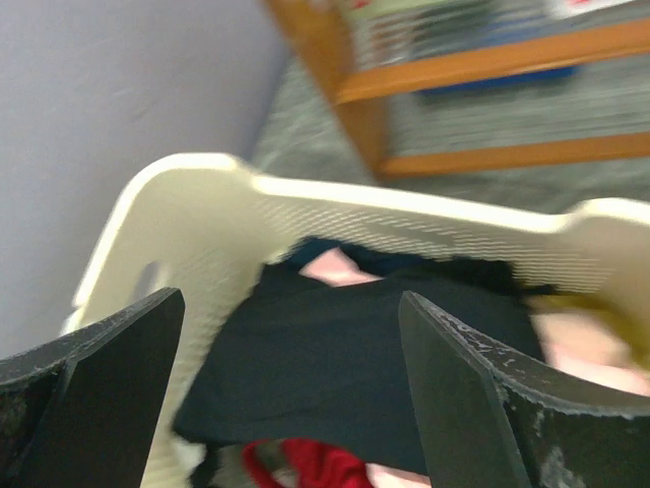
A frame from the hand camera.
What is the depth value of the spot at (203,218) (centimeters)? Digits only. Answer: 34.2
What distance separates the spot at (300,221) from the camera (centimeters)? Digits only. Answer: 34.5
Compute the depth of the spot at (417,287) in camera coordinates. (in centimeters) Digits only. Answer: 31.7
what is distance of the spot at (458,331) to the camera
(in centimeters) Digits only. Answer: 10.5
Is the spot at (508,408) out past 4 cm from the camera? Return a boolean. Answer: true
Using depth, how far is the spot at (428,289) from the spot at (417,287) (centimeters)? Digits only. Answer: 0.7
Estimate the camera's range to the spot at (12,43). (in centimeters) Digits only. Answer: 28.9
